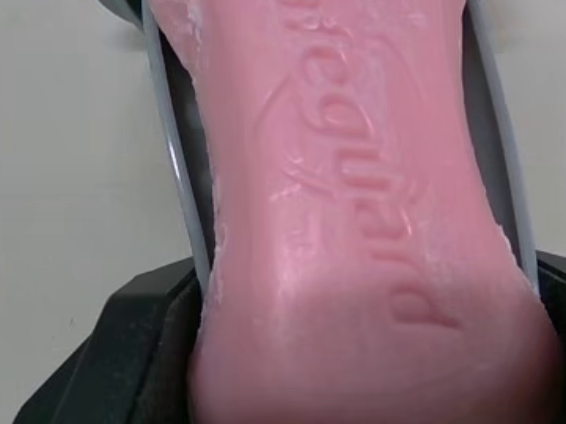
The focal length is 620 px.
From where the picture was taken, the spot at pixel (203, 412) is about 2.8 inches away.
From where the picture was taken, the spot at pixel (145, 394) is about 2.5 inches away.
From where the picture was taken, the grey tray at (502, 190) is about 3.4 inches away.
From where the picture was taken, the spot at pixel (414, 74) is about 3.0 inches away.
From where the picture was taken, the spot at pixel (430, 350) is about 2.6 inches away.
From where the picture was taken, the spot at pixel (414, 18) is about 3.1 inches away.
